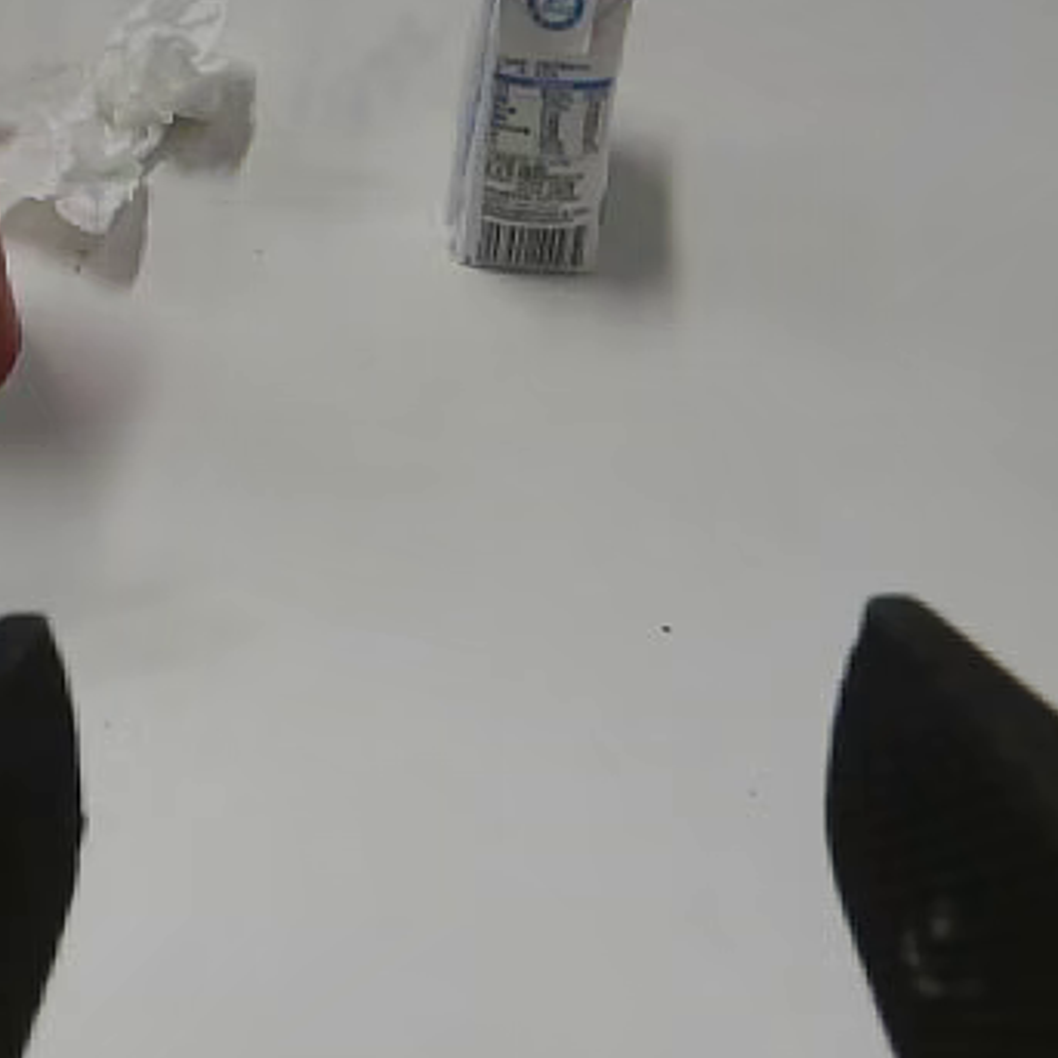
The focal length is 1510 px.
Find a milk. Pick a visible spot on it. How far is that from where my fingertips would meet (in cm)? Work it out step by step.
Where the fingertips would meet: at (467, 733), depth ≈ 12.1 cm
Milk: at (532, 149), depth ≈ 39.6 cm
Forward = object depth − fingertip depth = 39.6 − 12.1 = 27.5 cm
Right of the fingertips ≈ 1.4 cm
Down from the fingertips ≈ -9.5 cm
Distance = √(forward² + right² + down²) = √(27.5² + 1.4² + (-9.5)²) = 29.1 cm
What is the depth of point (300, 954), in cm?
30.6
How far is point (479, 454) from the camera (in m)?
0.391
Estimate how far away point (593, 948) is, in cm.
31.1
